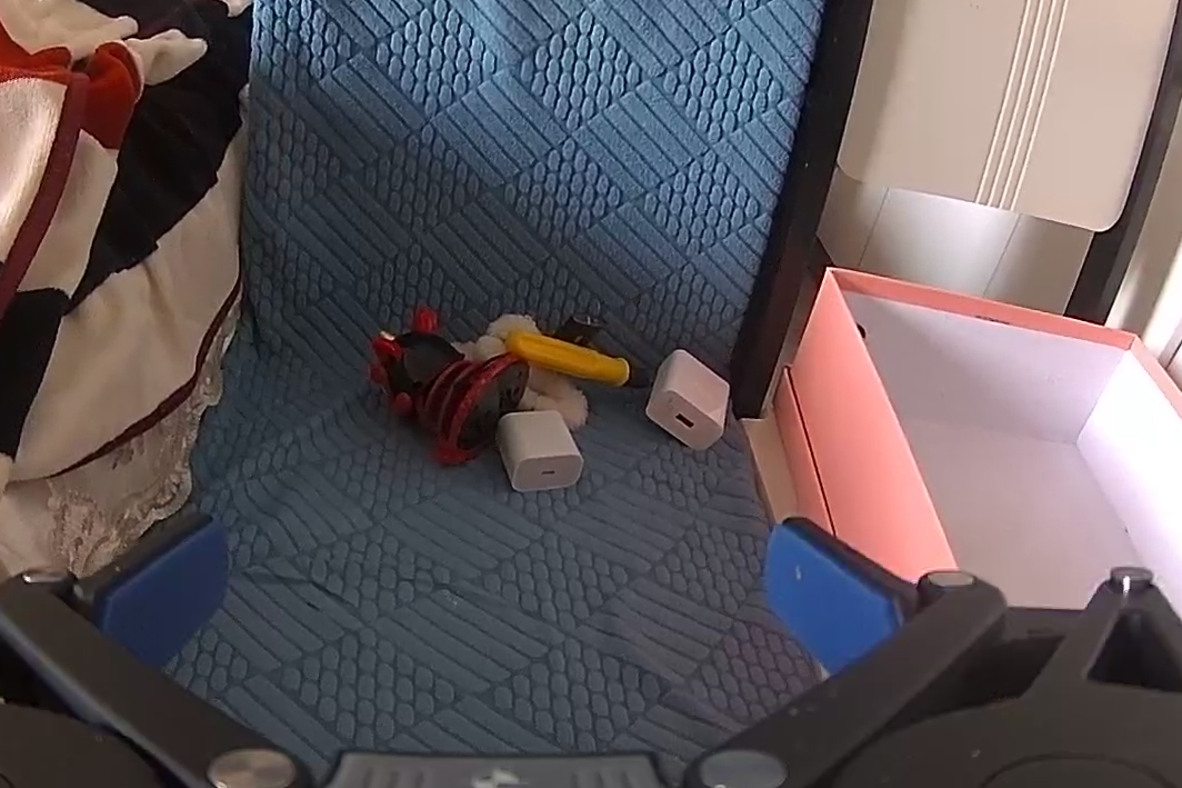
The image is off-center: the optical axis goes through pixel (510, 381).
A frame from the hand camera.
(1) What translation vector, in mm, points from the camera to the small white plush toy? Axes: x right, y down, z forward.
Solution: (30, 36, 563)
